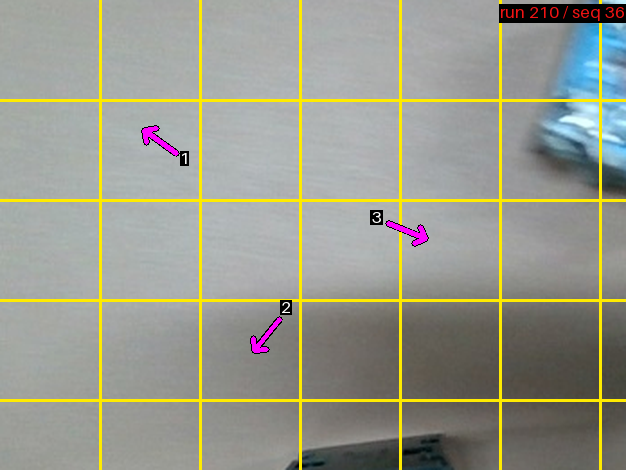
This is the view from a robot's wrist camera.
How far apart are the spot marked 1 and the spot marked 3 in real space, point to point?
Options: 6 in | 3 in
3 in
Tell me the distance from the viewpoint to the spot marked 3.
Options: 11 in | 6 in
6 in
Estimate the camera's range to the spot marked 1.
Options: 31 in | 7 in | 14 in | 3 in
7 in
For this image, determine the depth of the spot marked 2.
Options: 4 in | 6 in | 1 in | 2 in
6 in
